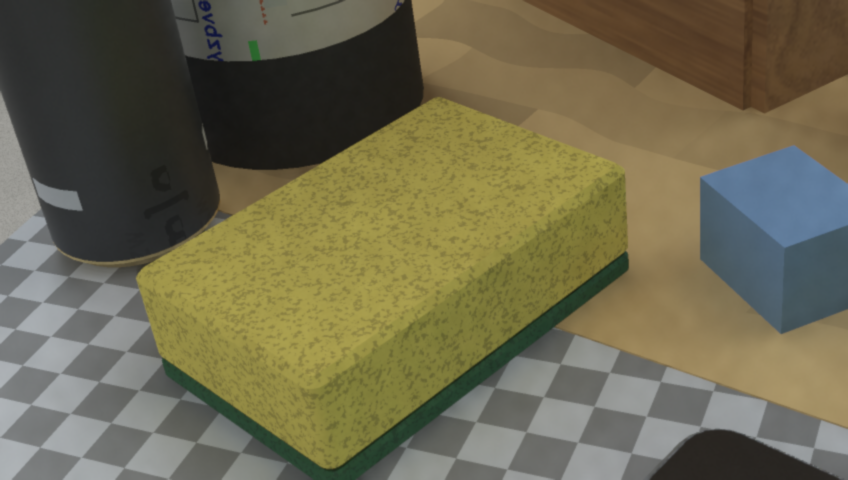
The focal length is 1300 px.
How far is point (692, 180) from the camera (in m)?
0.39
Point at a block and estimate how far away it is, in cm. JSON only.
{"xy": [778, 236], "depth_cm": 31.6}
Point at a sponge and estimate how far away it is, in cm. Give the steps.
Position in the image: (386, 283)
Opposite edges: (202, 400), (611, 162)
Span in pixels = sqrt((611 - 202)^2 + (400 - 162)^2) = 473 px
Actual span: about 12.2 cm
Distance from the camera = focal length * actual span / span in pixels = 1300 * 12.2 / 473 = 33.5 cm
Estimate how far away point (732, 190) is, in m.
0.34
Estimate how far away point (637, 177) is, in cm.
39.5
